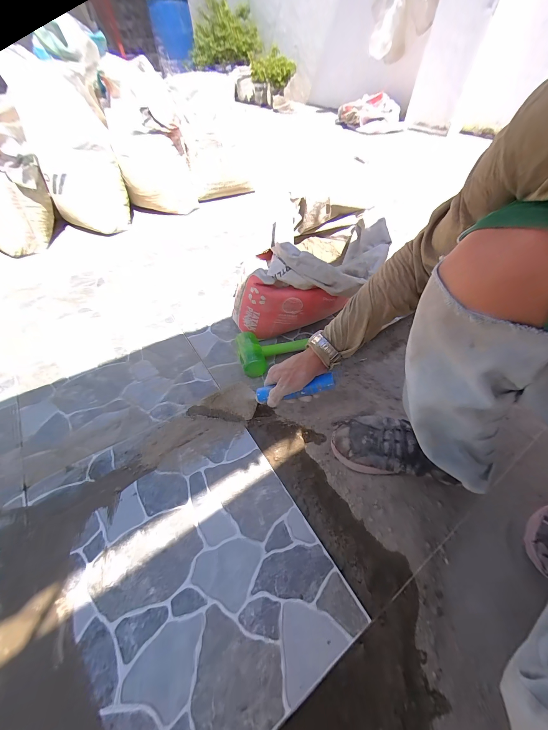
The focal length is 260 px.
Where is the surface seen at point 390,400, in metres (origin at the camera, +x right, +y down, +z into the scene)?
(0.279, 0.085, 0.623)

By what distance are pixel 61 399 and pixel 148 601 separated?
0.465m

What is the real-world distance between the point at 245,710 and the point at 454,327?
521 mm

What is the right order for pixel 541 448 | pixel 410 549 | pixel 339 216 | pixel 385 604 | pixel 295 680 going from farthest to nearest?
pixel 339 216 > pixel 541 448 > pixel 410 549 > pixel 385 604 > pixel 295 680

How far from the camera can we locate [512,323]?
0.677 ft

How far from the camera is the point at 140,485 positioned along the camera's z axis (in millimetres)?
496

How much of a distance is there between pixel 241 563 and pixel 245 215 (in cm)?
154.9

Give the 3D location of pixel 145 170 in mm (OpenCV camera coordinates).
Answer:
(-536, -813, 1088)

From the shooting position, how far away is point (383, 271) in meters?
0.412

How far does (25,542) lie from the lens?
0.442 metres

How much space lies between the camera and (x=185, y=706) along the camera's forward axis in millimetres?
334

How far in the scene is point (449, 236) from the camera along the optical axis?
11.86 inches

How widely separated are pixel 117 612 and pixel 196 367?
0.460 m

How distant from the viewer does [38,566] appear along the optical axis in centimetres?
42.1

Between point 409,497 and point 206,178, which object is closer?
point 409,497

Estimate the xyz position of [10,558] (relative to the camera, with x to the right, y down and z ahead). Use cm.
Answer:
(-43.2, 31.8, 42.8)

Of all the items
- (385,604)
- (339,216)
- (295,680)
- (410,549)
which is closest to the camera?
(295,680)

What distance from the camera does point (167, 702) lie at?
1.102 feet

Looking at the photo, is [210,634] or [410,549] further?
[410,549]

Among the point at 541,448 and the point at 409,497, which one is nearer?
the point at 409,497

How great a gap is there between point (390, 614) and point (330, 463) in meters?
0.230

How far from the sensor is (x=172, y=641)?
0.370m

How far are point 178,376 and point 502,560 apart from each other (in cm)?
73.2
